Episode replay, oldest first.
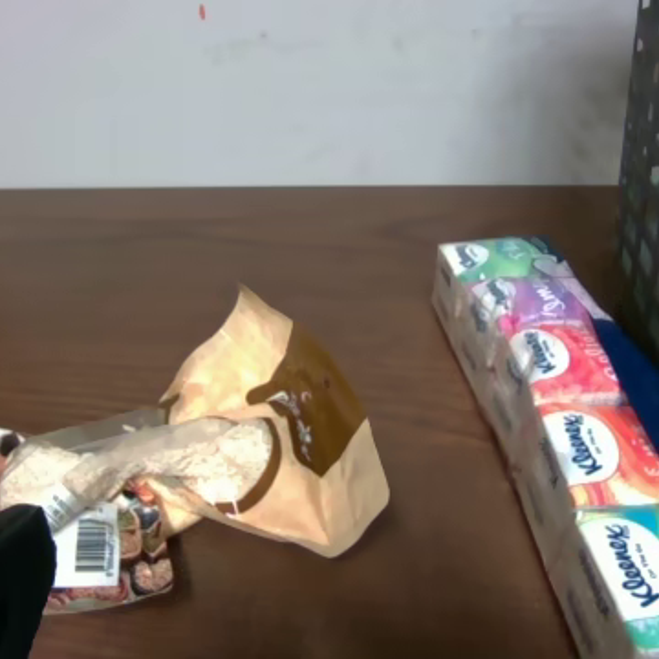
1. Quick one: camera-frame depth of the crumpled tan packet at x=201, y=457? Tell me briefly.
Looks like 27.6 cm.
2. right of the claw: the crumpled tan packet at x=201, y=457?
no
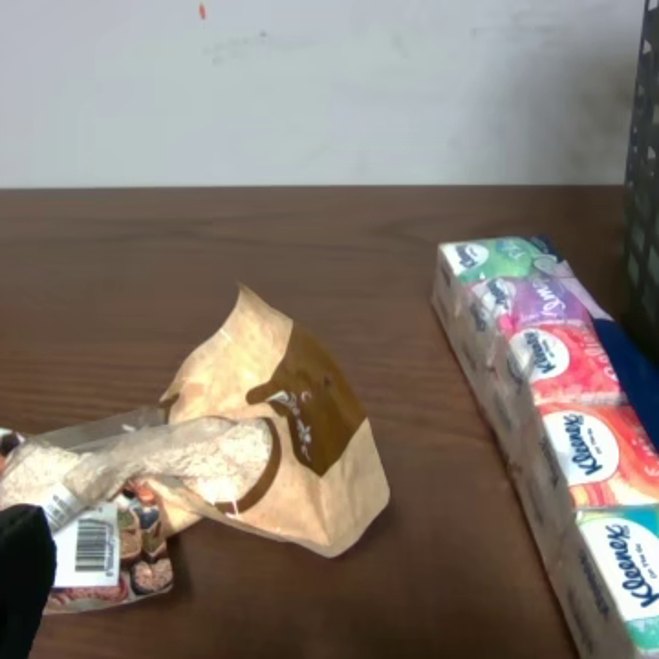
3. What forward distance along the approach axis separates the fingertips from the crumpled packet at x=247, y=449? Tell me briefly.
15.2 cm ahead.
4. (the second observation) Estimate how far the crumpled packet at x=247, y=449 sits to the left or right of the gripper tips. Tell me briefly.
Maybe 3.8 cm to the left.
